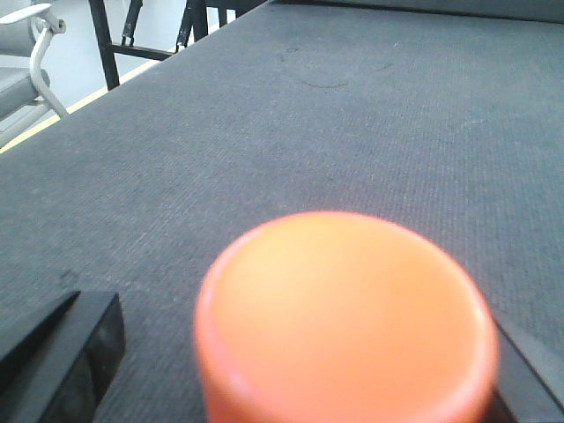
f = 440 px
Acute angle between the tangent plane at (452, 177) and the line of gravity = 90 degrees
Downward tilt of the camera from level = 39 degrees
